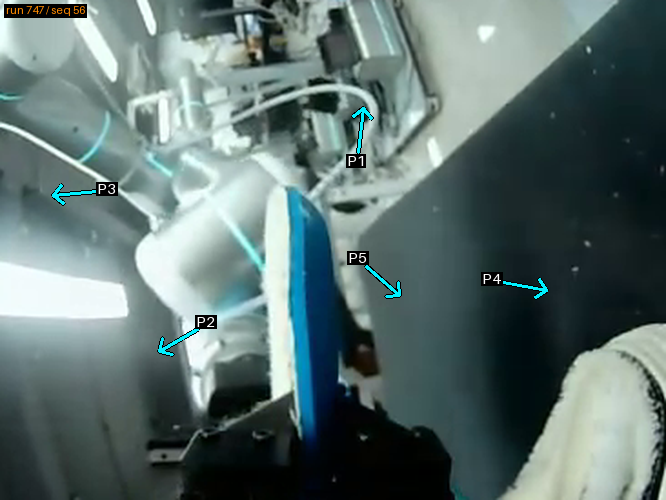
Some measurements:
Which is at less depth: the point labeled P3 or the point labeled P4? point labeled P4
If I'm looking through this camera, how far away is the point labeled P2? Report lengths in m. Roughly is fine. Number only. 5.3
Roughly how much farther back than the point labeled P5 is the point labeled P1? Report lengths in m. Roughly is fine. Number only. 1.7
